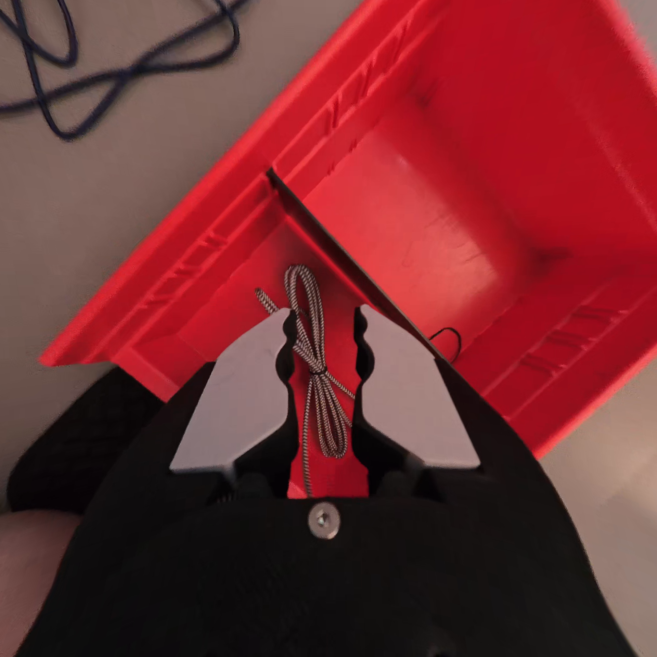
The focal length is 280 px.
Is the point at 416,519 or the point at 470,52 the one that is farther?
the point at 470,52

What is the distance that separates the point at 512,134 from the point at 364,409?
209mm

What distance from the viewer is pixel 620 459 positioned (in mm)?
281

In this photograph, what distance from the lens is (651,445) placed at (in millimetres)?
282

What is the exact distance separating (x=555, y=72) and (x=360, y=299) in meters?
0.165

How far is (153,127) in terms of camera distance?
20.0cm

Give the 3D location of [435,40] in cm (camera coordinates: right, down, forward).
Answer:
(6.5, -17.4, 16.6)

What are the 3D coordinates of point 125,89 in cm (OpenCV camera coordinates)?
(-14.4, -16.9, 19.5)

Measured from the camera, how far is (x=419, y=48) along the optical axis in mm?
162

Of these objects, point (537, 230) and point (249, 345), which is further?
point (537, 230)

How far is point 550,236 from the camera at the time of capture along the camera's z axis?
214mm

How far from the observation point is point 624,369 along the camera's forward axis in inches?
5.76

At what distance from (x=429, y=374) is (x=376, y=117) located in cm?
19.5

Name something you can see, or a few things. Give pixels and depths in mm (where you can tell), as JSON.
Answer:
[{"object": "red bin", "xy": [213, 248], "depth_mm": 157}, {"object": "bundled braided cable", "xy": [312, 355]}]

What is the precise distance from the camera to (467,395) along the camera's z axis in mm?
81

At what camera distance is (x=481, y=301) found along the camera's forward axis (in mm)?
237

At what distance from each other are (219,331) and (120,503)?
0.590ft

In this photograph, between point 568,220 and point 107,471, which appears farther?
point 107,471
